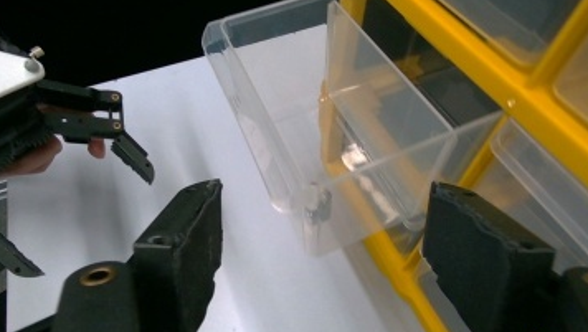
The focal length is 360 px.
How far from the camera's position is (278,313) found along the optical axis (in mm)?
296

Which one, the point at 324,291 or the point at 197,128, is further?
the point at 197,128

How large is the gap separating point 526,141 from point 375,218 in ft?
0.26

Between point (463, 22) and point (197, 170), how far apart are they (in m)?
0.29

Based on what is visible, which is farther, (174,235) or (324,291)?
(324,291)

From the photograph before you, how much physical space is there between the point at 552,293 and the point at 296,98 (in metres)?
0.21

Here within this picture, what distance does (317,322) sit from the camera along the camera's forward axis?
29.1 centimetres

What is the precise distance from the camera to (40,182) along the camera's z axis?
1.202 feet

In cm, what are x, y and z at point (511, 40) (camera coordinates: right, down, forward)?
(8.3, -4.8, 13.9)

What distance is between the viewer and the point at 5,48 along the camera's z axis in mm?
203

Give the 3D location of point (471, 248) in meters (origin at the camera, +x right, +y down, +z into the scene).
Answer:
(0.039, 0.018, 0.079)

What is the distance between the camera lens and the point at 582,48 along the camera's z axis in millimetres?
118

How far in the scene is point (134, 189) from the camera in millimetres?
365

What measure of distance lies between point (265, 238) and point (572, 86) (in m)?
0.26

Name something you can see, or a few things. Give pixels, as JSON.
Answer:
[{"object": "clear drawer", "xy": [327, 121]}]

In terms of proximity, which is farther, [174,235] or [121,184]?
[121,184]

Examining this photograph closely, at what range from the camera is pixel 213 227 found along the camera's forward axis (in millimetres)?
88

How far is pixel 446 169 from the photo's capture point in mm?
171
